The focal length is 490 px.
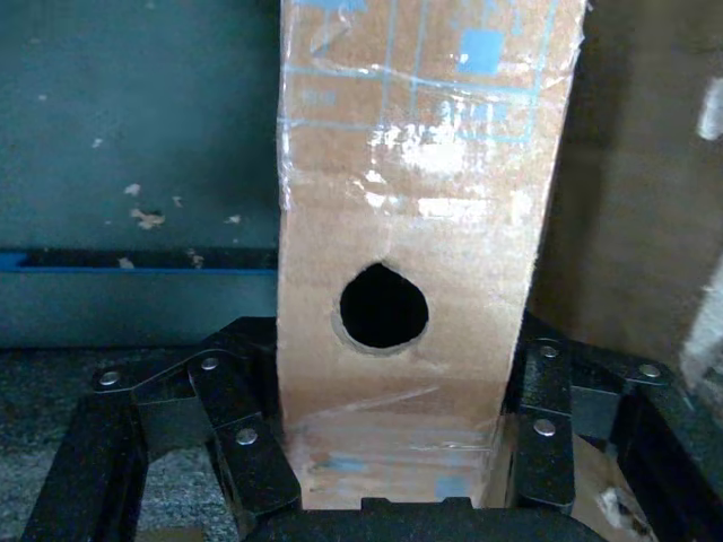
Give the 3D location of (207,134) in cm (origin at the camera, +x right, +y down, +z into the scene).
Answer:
(-6.4, -5.6, 20.4)

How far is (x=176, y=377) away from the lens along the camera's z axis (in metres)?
0.110

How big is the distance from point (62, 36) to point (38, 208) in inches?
2.72

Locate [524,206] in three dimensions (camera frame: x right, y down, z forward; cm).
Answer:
(3.1, -1.2, 9.4)

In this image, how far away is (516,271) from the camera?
0.325 feet

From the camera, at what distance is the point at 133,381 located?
10.5 centimetres

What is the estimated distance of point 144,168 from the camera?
20.5cm

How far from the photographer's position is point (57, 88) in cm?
19.0

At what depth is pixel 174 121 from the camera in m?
0.200

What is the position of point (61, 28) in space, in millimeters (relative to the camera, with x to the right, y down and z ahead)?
(-112, -91, 183)

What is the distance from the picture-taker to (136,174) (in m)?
0.205

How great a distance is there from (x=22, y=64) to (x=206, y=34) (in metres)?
0.070

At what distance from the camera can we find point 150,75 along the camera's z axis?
0.632 feet

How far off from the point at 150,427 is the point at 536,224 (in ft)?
0.292

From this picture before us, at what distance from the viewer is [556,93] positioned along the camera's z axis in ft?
0.284
